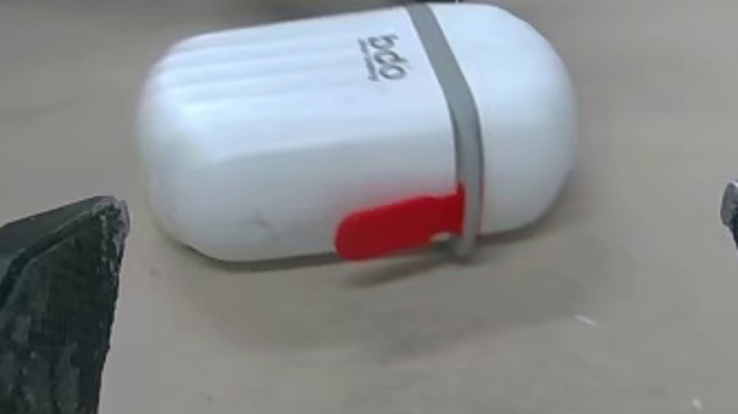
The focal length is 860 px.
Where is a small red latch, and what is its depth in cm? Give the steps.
Location: (408, 223)
Edges: (336, 242), (463, 211)
Apparent size = √((463 − 336)² + (242 − 211)²) = 131 px
Real size ≈ 3.0 cm
Depth = focal length × real size / apparent size = 860 × 3.0 / 131 = 19.7 cm
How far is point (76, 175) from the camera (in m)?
0.23
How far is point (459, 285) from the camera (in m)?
0.20
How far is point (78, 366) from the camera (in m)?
0.08
